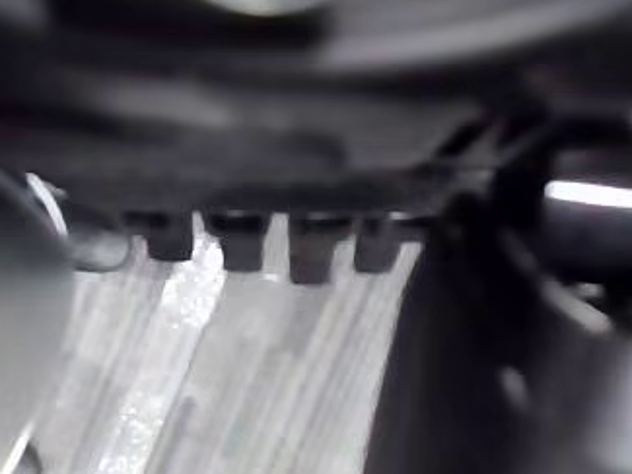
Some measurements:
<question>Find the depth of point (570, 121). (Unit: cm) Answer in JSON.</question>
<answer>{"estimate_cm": 5.1}</answer>
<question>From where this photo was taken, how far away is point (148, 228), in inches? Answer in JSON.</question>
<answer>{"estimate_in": 4.1}</answer>
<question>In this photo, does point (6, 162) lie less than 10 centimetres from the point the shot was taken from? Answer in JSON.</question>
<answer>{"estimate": true}</answer>
